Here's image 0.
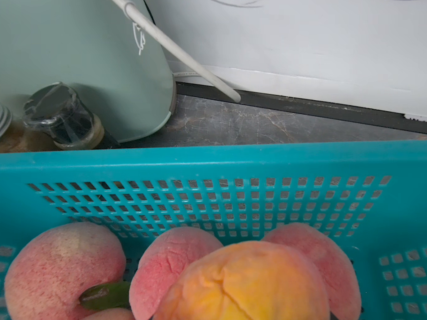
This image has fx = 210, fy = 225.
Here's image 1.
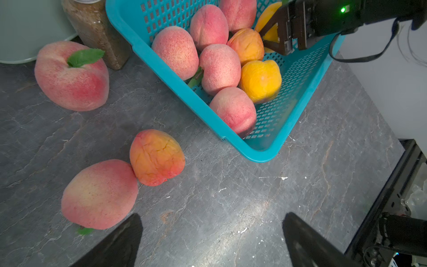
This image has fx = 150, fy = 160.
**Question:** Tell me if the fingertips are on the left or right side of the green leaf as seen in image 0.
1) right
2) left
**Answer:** 1

